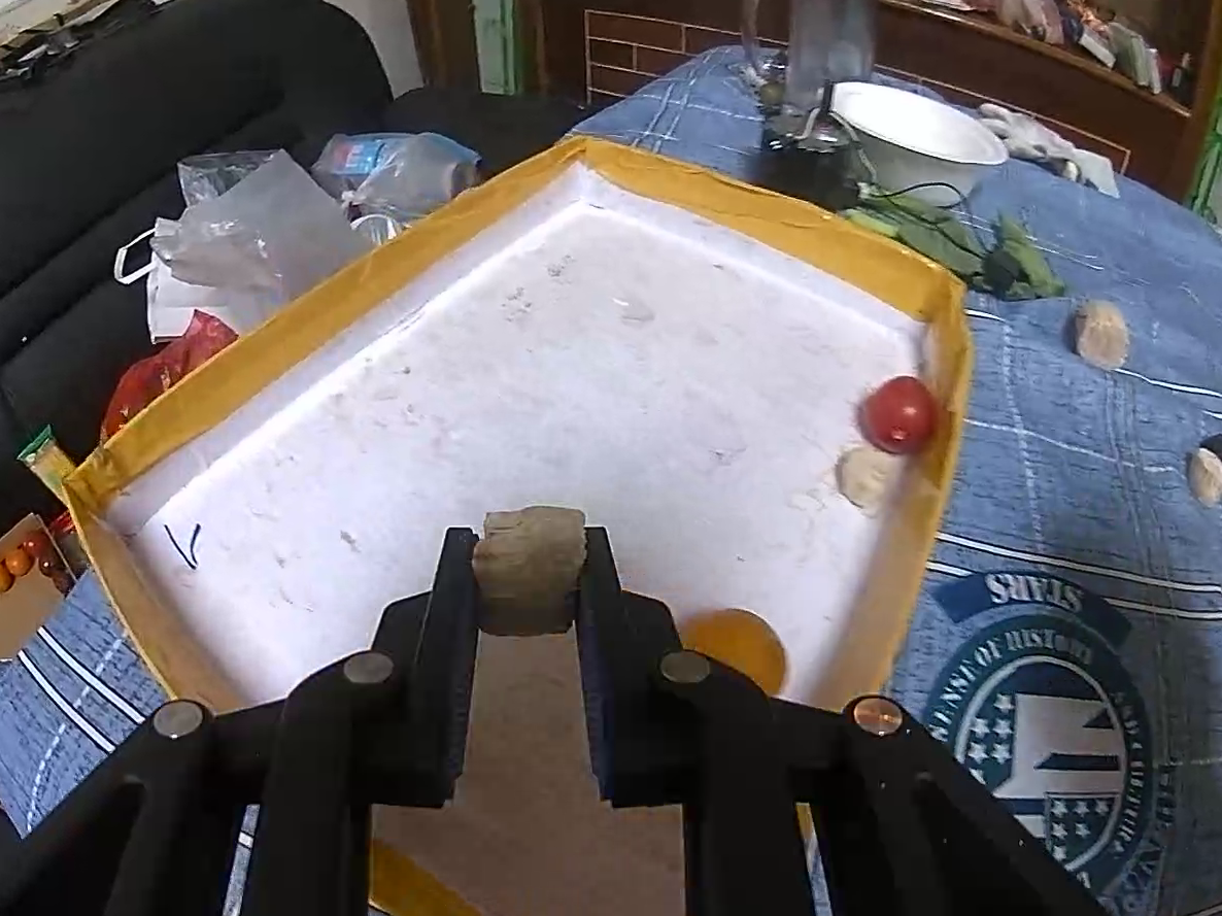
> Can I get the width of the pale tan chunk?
~1.9 centimeters.
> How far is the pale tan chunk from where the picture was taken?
~10.4 centimeters.
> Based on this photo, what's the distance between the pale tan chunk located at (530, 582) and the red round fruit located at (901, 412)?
~18.4 centimeters.
